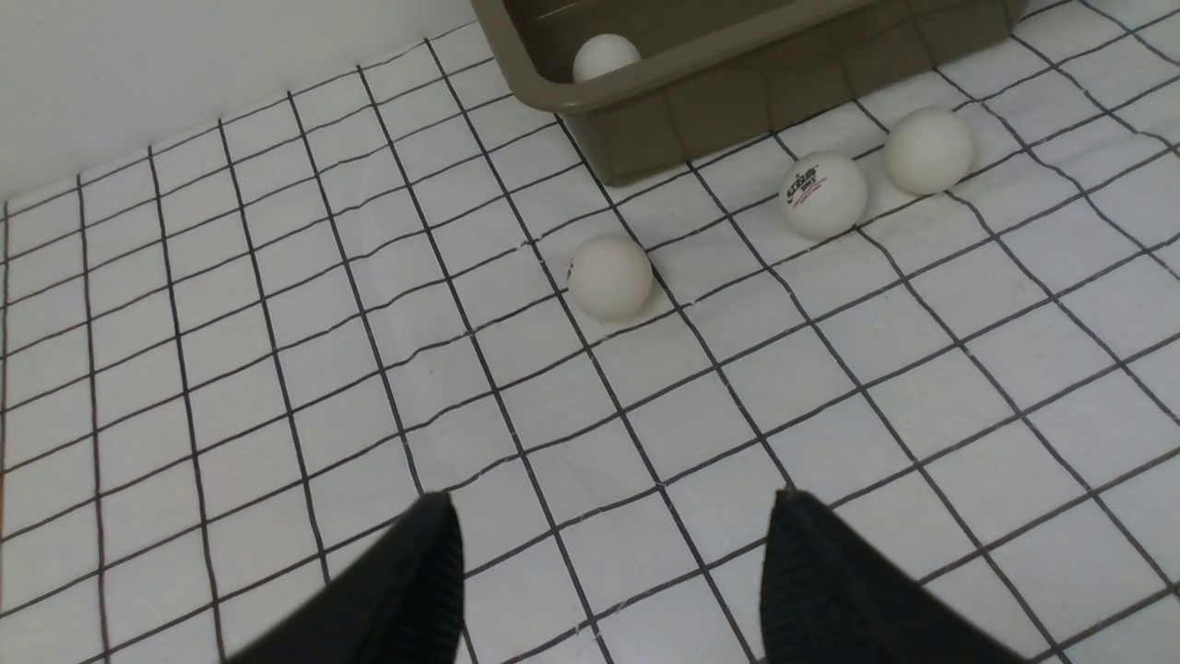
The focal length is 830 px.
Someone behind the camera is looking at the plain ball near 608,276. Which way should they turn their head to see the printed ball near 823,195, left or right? Right
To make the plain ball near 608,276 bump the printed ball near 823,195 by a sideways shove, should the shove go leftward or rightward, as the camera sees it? Rightward
